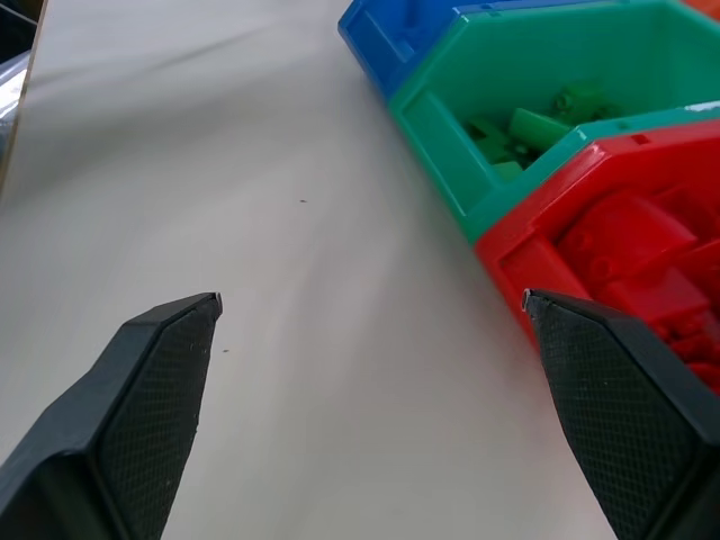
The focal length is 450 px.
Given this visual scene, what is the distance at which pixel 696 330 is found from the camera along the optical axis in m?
0.163

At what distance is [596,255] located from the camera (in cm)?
17.3

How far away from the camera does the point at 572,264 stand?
0.592 ft

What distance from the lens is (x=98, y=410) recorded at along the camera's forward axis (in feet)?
0.191

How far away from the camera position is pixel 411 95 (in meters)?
0.249

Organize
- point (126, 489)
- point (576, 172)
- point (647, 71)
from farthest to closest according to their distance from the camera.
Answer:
1. point (647, 71)
2. point (576, 172)
3. point (126, 489)

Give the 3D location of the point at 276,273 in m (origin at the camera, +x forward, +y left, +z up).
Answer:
(0.226, 0.040, -0.002)

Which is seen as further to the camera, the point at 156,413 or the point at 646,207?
the point at 646,207

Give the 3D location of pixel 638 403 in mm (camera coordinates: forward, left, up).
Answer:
(65, -42, -20)

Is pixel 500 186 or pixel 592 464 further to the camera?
pixel 500 186

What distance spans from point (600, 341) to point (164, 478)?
75 millimetres

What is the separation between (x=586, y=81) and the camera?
0.283 metres

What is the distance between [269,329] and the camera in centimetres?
20.6

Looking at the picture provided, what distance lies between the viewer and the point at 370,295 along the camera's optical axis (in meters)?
0.217

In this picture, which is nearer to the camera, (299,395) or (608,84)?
(299,395)

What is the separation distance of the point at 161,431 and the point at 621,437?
7.2cm

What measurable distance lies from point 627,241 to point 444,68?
13.7 centimetres

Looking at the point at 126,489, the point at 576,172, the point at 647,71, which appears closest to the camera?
the point at 126,489

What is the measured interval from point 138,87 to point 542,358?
346 millimetres

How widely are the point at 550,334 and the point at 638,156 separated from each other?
11.8 cm

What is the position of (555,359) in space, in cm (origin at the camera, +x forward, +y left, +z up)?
(9.1, -4.1, -1.9)

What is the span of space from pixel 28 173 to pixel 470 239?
25.6 centimetres

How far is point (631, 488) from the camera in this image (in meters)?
0.066
